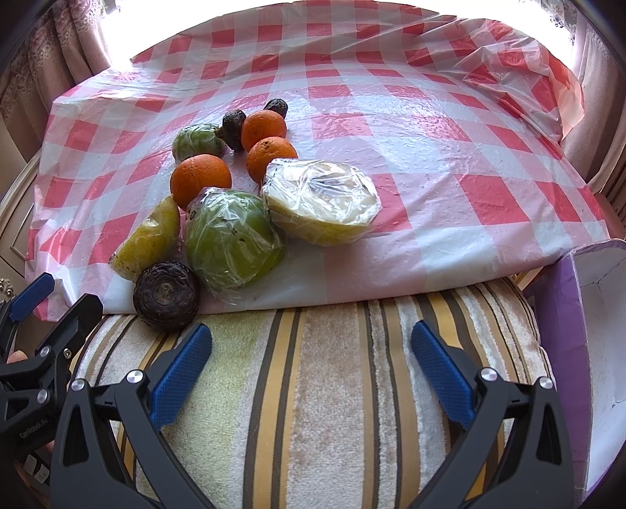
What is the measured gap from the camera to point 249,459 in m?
0.07

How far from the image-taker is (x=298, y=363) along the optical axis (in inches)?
3.95

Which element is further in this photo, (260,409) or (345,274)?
(345,274)

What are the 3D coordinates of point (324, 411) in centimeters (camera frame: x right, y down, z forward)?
(0.5, 6.0, 8.1)

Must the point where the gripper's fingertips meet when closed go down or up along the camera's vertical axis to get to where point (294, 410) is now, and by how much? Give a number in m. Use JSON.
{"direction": "down", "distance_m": 0.025}

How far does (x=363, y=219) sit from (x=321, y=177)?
3.3cm

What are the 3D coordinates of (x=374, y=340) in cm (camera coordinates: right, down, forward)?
(3.0, 3.9, 10.7)

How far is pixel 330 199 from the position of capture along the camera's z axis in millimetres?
115

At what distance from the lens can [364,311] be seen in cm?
12.0

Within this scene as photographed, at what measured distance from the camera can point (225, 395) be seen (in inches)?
3.50

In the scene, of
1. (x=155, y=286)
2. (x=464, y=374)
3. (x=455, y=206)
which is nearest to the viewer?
(x=464, y=374)

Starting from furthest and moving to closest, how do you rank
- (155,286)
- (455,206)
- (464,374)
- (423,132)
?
(423,132) > (455,206) > (155,286) > (464,374)

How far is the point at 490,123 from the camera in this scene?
0.718 ft

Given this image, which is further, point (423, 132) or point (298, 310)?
point (423, 132)

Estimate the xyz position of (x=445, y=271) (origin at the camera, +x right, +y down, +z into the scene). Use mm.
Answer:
(77, 8, 124)

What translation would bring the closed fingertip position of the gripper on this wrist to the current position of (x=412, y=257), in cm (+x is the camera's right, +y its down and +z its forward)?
(5.6, -3.7, 0.1)

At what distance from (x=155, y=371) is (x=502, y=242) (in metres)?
0.20

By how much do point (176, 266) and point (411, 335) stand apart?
13.0 cm

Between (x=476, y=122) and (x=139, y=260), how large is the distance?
36.9 centimetres

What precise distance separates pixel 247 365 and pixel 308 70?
0.47 meters

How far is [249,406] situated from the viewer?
85mm

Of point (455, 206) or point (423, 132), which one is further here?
point (423, 132)

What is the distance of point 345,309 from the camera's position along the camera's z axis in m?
0.12

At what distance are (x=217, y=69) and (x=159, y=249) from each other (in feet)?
1.61

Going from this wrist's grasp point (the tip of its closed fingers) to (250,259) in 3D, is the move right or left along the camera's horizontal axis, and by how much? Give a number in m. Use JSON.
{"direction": "left", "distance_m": 0.032}

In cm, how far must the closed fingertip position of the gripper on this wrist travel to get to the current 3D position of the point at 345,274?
3.2

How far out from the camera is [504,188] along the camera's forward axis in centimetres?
15.5
